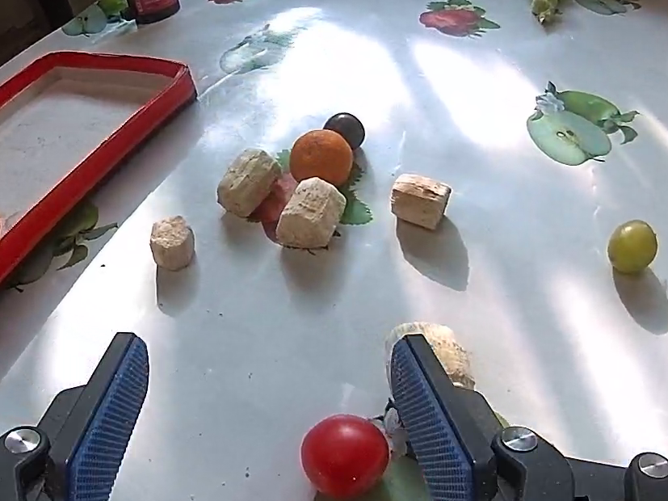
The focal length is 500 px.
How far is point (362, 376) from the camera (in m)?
0.206
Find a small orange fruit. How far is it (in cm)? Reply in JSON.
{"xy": [318, 155], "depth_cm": 27.2}
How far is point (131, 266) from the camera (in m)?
0.277
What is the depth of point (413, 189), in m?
0.247
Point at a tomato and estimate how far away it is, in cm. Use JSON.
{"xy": [345, 450], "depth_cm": 16.0}
